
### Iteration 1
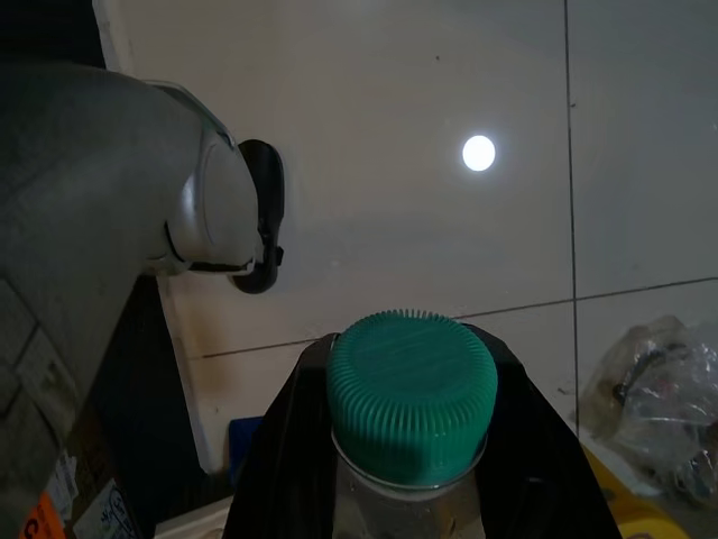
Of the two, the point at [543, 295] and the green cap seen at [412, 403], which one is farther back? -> The point at [543, 295].
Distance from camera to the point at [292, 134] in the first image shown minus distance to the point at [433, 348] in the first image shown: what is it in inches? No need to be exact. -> ~21 inches.

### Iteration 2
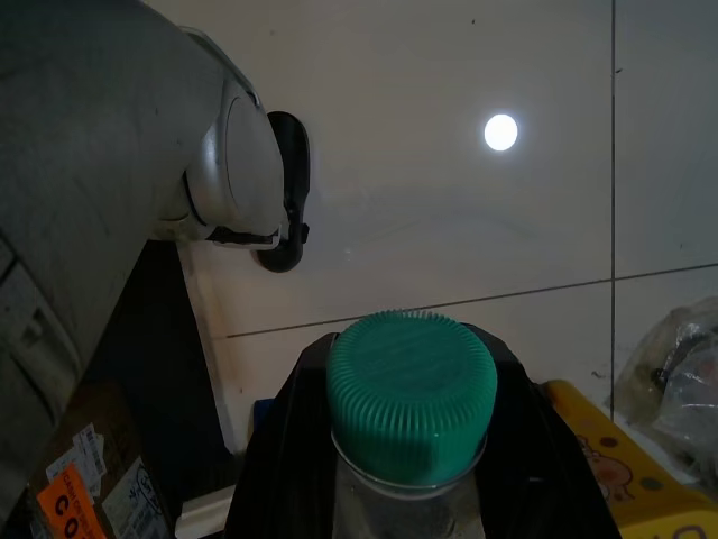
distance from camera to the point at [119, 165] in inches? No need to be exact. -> ~5 inches.
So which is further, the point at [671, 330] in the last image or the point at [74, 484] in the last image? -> The point at [671, 330] in the last image.
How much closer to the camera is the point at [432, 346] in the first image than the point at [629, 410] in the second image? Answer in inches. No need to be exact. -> 23 inches.
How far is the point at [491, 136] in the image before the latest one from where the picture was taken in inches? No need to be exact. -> ~24 inches.
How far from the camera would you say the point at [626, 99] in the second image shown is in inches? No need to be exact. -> ~23 inches.
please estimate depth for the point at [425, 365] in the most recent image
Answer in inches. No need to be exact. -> ~3 inches.
